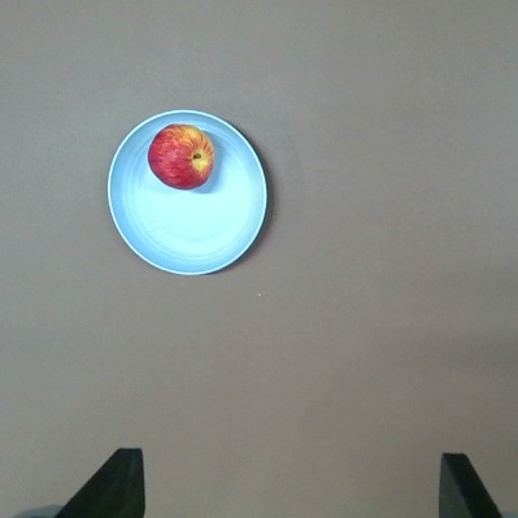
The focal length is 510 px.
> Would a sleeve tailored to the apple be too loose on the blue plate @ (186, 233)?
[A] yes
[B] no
[B] no
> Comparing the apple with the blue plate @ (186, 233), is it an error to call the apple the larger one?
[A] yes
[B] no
[A] yes
